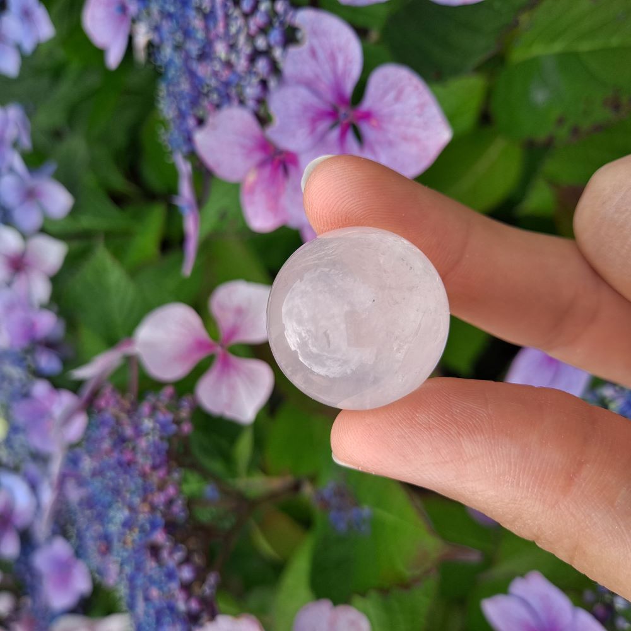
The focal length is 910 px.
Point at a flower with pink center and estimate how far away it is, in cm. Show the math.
Location: (333, 113)
Endpoints: (284, 62), (439, 153)
Apparent size = √((439 - 284)² + (153 - 62)²) = 180 px
Actual size ≈ 3.4 cm
Distance from the camera = focal length · actual size / apparent size = 910 · 3.4 / 180 = 17.2 cm
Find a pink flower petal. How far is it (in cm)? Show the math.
Location: (402, 120)
Endpoints: (384, 64), (418, 173)
Apparent size = √((418 - 384)² + (173 - 64)²) = 114 px
Actual size ≈ 2.2 cm
Distance from the camera = focal length · actual size / apparent size = 910 · 2.2 / 114 = 17.6 cm
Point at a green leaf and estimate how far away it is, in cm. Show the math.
Location: (374, 548)
Endpoints: (313, 590), (417, 511)
Apparent size = √((417 - 313)² + (590 - 511)²) = 131 px
Actual size ≈ 2.7 cm
Distance from the camera = focal length · actual size / apparent size = 910 · 2.7 / 131 = 18.8 cm
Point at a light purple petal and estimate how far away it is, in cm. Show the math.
Location: (188, 211)
Endpoints: (180, 153), (189, 274)
Apparent size = √((189 - 180)² + (274 - 153)²) = 121 px
Actual size ≈ 2.6 cm
Distance from the camera = focal length · actual size / apparent size = 910 · 2.6 / 121 = 19.6 cm
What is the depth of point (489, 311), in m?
0.172
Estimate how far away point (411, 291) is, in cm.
13.2
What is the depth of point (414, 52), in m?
0.173
